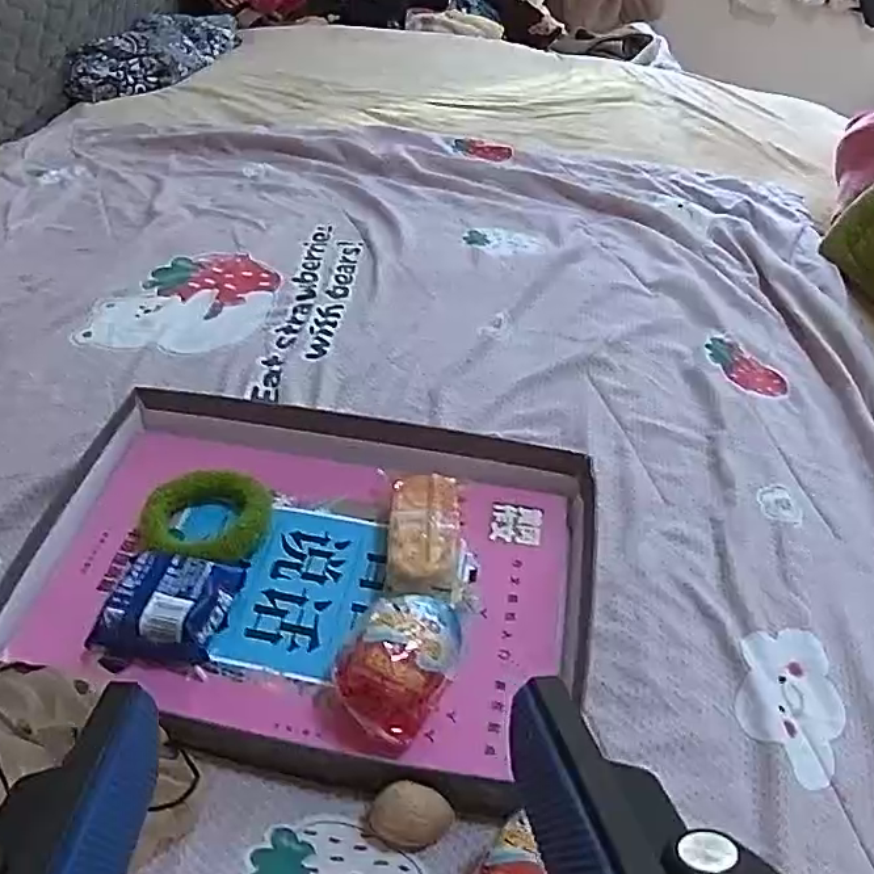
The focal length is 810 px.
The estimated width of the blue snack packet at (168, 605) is 2.4 inches.
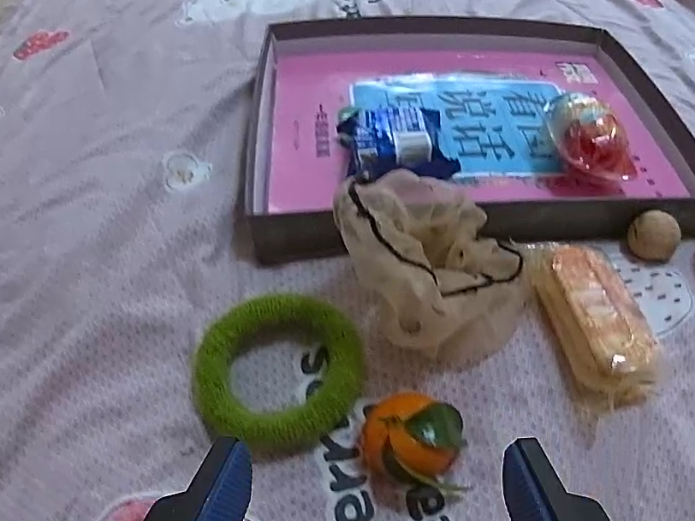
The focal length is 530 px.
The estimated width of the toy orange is 1.6 inches.
